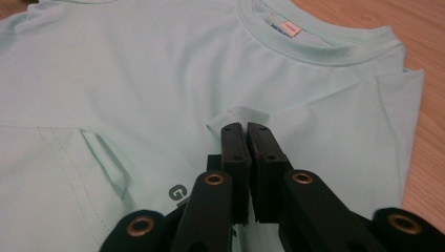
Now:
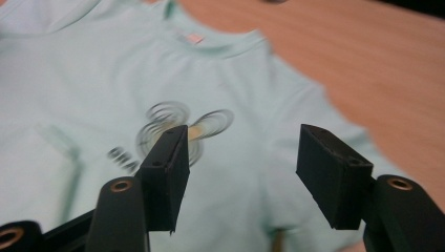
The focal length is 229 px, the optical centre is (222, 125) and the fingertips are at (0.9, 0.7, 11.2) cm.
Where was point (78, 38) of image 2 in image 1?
[142, 11]
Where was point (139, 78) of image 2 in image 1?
[214, 78]
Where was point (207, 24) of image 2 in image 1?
[307, 11]
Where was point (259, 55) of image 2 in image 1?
[387, 68]
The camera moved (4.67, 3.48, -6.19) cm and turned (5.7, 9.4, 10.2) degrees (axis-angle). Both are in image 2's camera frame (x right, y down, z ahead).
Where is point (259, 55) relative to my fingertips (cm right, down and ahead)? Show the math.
In image 1: (387, 68)
Lens distortion: small
Corrected for the turn = (387, 68) rotated by (-5.7, -9.4, -10.2) degrees = (324, 74)
Disparity in x = 324 - 259 = 65 px
Pixels from centre = 324 - 222 = 102 px
Depth = (focal length × move right - pixels from centre × move ahead) / disparity = (229 × 4.67 - 102 × (-6.19)) / 65 = (1069.43 - (-631.38)) / 65 = 1700.81 / 65 = 26.2 cm
Right of the camera = (x - centre x) × depth / focal length = (259 - 222) × 26.2 / 229 = 4.2 cm
Down from the camera = (y - centre y) × depth / focal length = (55 - 125) × 26.2 / 229 = -8.0 cm
From the fingertips = (right, down, depth) - fingertips = (4.2, -8.0, 26.2) - (0.9, 0.7, 11.2) = (3.3, -8.7, 15.0) cm
If I closed now, would that point be between the fingertips? no
